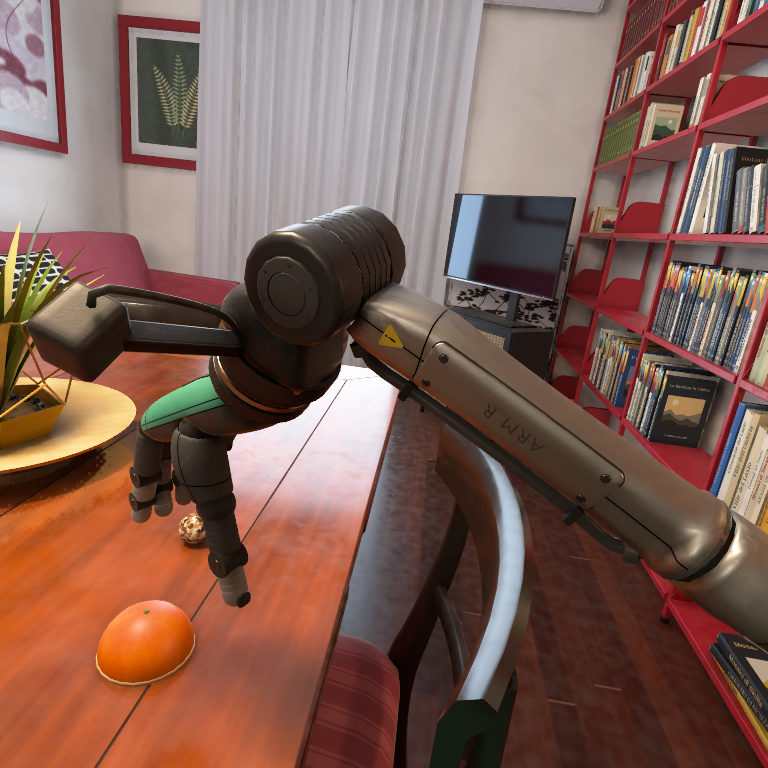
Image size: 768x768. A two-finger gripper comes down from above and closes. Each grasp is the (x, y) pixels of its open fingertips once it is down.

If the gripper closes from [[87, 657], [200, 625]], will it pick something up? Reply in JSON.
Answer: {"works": true}

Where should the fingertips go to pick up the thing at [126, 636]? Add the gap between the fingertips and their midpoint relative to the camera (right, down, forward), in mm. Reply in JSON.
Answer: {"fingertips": [[86, 664], [200, 623]], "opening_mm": 86, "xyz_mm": [-193, 211, 426]}

